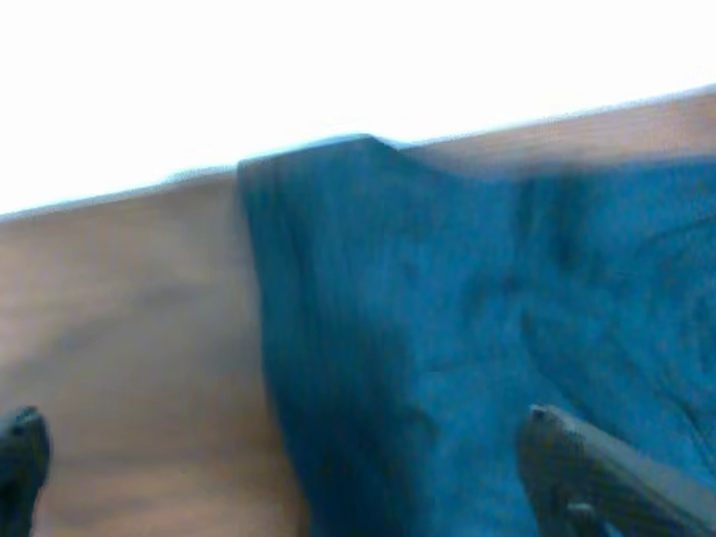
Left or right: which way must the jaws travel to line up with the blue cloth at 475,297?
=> right
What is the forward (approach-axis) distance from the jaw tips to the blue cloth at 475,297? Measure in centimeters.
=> 15.6
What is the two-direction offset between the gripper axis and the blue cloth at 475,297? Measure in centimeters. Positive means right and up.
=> (9.7, -6.5)
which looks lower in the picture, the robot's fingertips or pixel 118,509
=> pixel 118,509
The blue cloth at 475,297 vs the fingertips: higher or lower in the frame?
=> higher
